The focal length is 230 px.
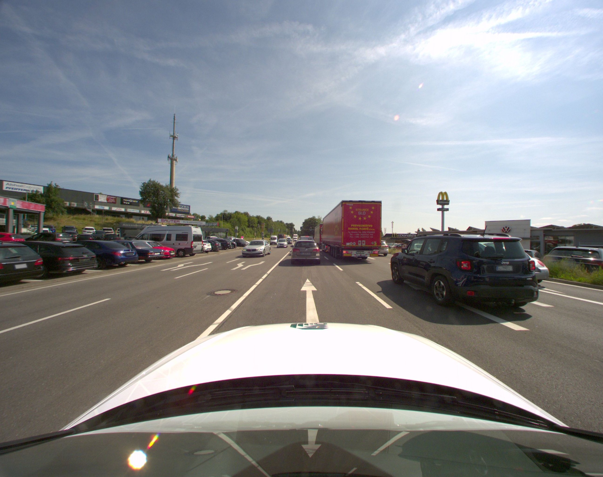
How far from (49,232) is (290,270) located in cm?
4552

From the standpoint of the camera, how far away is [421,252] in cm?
630

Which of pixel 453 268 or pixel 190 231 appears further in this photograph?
pixel 190 231

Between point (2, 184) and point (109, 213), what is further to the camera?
point (109, 213)

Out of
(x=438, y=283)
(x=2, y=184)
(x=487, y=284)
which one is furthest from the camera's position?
(x=2, y=184)

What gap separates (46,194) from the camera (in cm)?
5113

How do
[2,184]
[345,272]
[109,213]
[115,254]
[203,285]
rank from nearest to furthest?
[203,285] → [345,272] → [115,254] → [2,184] → [109,213]

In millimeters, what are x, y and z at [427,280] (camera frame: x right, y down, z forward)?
(3092, 1096, 5739)

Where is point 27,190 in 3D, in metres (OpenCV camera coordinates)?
(-68.12, -11.22, 55.32)

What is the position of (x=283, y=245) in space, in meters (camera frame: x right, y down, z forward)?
(-3.93, 1.39, 40.15)

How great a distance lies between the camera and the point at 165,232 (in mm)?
19337

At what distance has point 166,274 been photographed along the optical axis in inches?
393

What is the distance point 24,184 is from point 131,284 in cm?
7939

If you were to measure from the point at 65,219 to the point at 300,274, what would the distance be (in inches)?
2907

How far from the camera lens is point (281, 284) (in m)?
7.48

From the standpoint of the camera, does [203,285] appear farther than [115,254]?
No

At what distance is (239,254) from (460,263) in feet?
65.8

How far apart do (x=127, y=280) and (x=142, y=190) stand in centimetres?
6441

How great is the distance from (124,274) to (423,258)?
39.3ft

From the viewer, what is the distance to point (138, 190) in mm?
58807

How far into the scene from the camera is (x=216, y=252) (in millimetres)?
24231

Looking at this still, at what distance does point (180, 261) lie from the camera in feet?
51.4

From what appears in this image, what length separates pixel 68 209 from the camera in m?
61.2
